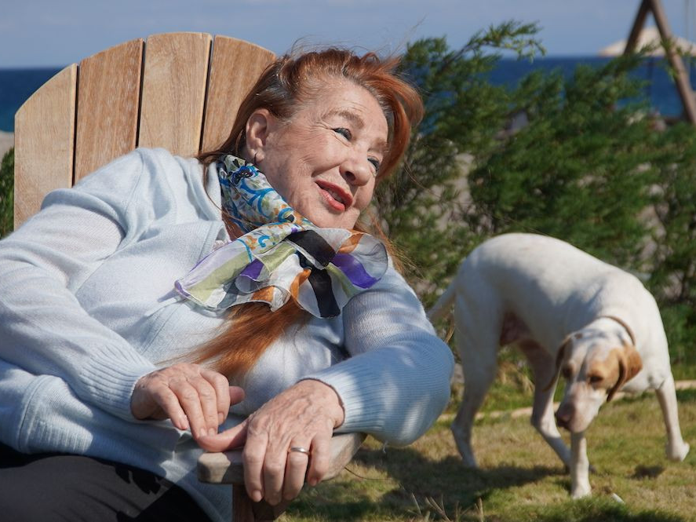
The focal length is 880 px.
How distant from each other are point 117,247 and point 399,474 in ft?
7.60

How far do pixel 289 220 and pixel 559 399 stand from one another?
346 cm

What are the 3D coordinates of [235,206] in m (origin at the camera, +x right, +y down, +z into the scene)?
(-0.30, -0.14, 2.30)

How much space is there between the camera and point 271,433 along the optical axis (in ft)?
5.07

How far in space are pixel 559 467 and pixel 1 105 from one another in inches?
1934

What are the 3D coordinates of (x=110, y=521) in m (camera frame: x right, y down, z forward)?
(-0.45, 0.49, 1.64)

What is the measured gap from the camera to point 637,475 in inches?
161

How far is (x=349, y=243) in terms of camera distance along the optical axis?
7.41ft

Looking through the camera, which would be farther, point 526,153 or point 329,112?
point 526,153

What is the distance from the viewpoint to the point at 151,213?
7.18 feet

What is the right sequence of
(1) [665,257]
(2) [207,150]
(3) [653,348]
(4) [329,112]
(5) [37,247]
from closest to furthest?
(5) [37,247]
(4) [329,112]
(2) [207,150]
(3) [653,348]
(1) [665,257]

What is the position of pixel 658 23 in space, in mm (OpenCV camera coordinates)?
(2715, -2073, 7784)

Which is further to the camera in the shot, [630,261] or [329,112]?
[630,261]

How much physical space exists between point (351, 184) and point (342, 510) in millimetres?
1677

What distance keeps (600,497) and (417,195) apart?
1827 mm

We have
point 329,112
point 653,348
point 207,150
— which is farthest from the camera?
point 653,348

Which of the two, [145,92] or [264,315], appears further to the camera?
[145,92]

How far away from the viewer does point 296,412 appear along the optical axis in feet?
5.29

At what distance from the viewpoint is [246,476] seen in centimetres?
148

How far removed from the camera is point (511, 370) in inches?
217

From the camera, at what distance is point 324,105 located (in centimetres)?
237

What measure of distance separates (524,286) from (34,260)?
8.43 ft

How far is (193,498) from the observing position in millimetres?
1777
